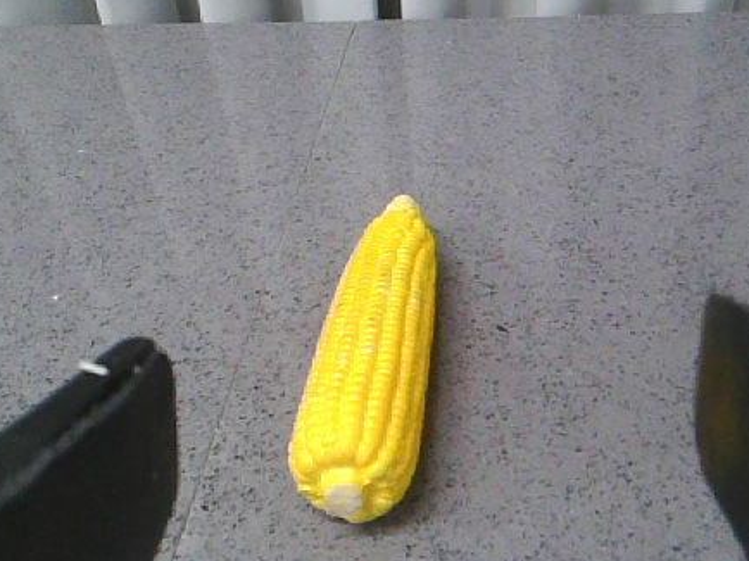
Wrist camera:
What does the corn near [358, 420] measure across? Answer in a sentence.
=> The physical width of the corn near [358, 420] comes out to 4.6 cm.
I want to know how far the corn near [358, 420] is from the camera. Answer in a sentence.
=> The corn near [358, 420] lies at roughly 31.2 cm from the camera.
